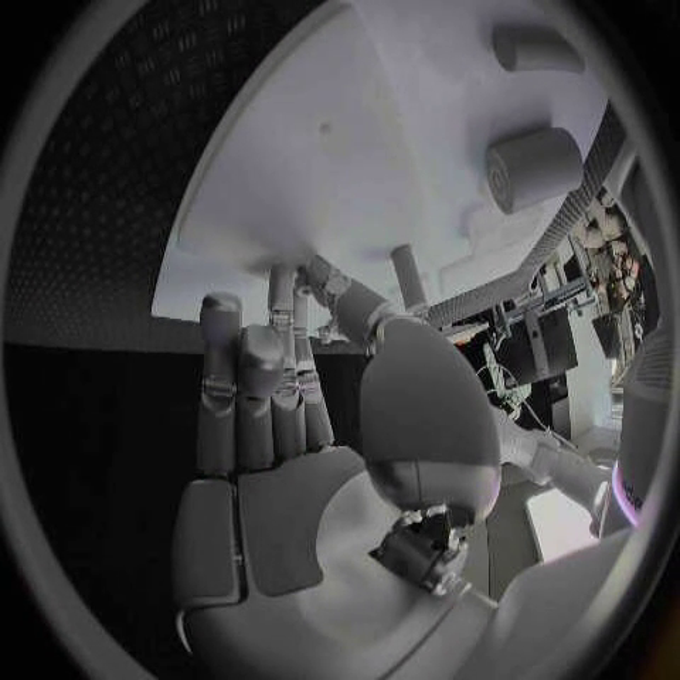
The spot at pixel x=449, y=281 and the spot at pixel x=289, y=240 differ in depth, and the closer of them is the spot at pixel x=289, y=240.
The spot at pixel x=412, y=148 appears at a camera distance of 0.064 m.
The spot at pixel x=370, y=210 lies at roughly 0.093 m from the camera.
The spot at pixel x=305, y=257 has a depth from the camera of 0.117 m.
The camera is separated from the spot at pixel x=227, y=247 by 0.090 m.
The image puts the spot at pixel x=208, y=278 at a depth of 0.114 m.
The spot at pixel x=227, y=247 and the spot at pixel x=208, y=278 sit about 0.038 m from each other.
